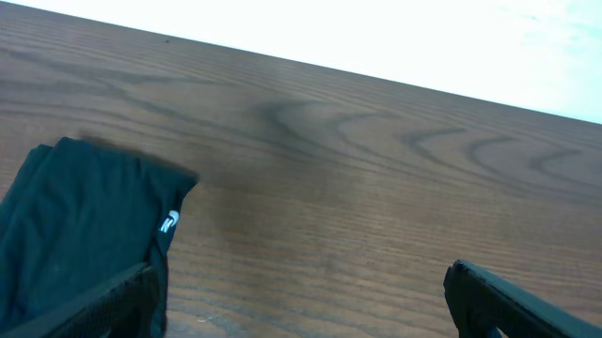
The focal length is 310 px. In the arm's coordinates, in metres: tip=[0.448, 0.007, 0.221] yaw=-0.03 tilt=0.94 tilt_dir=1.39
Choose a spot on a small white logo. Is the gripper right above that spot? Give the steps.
Small white logo: at (172, 219)
Spot straight below the gripper: (252, 308)
Offset right in the picture ≈ -0.086 m
Offset up in the picture ≈ 0.079 m
Picture right, in the arm's axes = (cos(yaw), sin(yaw)) = (cos(-0.03), sin(-0.03)) = (1.000, -0.030)
Picture up, in the arm's axes = (-sin(yaw), cos(yaw)) = (0.030, 1.000)
Move = offset right * picture right + offset up * picture up = -0.086 * (1.000, -0.030) + 0.079 * (0.030, 1.000) = (-0.084, 0.082) m
New position = tip + move = (0.448, 0.007) + (-0.084, 0.082) = (0.364, 0.089) m
Length of the move = sqrt((-0.084)^2 + 0.082^2) = 0.117 m
Lined up (within 0.02 m)? 0.117 >= 0.02, so no
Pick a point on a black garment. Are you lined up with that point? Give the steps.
Black garment: at (92, 197)
Spot straight below the gripper: (252, 308)
Offset right in the picture ≈ -0.163 m
Offset up in the picture ≈ 0.093 m
Picture right, in the arm's axes = (cos(yaw), sin(yaw)) = (cos(-0.03), sin(-0.03)) = (1.000, -0.030)
Picture up, in the arm's axes = (-sin(yaw), cos(yaw)) = (0.030, 1.000)
Move = offset right * picture right + offset up * picture up = -0.163 * (1.000, -0.030) + 0.093 * (0.030, 1.000) = (-0.160, 0.098) m
New position = tip + move = (0.448, 0.007) + (-0.160, 0.098) = (0.288, 0.105) m
Length of the move = sqrt((-0.160)^2 + 0.098^2) = 0.188 m
Lined up (within 0.02 m)? 0.188 >= 0.02, so no
